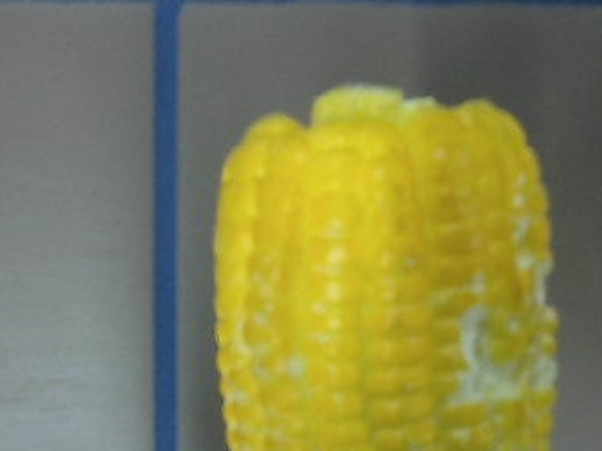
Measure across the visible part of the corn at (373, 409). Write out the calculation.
Physical size ≈ 4.6 cm
Edges: (223, 413), (552, 406)
Apparent size = √((552 − 223)² + (413 − 406)²) = 329 px
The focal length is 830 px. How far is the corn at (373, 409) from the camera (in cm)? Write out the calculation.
Distance = focal length × physical size ÷ apparent size = 830 × 4.6 ÷ 329 = 11.6 cm
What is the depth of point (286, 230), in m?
0.11
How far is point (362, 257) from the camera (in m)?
0.10
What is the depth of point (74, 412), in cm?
35.8
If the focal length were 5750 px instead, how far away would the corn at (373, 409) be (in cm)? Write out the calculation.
Distance = focal length × physical size ÷ apparent size = 5750 × 4.6 ÷ 329 = 80.4 cm
